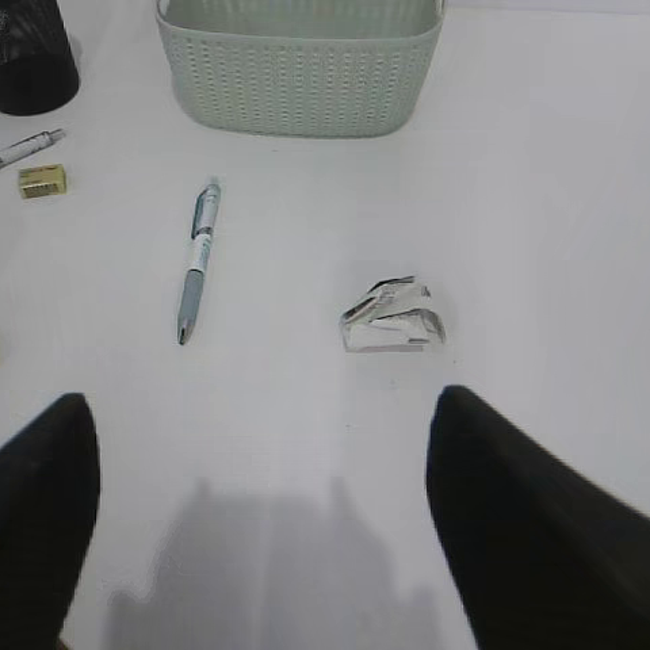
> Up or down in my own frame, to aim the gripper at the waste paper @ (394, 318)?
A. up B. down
B.
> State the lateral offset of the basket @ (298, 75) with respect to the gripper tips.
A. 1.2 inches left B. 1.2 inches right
B.
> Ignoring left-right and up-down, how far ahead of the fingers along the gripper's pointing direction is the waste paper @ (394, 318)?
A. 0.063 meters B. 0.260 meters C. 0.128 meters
B.
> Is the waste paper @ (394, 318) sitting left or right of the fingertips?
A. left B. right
B.
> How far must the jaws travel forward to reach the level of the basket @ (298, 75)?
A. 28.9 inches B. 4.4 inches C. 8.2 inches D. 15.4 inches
D.
